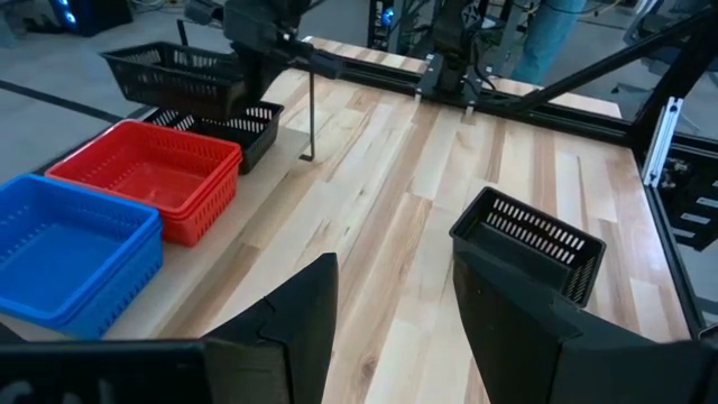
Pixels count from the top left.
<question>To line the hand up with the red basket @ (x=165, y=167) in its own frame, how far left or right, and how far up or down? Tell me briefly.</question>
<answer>Move 10.3 in left and 2.2 in down.</answer>
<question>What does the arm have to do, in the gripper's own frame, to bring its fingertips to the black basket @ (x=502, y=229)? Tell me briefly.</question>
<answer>Shift 7.2 in right, 5.9 in down and 14.6 in forward.</answer>
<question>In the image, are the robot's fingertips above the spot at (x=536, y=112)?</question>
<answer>No.</answer>
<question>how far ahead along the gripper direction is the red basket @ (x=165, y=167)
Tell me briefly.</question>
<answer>It's 13.8 in.</answer>
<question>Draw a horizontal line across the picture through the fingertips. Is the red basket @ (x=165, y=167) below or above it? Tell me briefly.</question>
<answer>In the picture, the red basket @ (x=165, y=167) is above the fingertips.</answer>
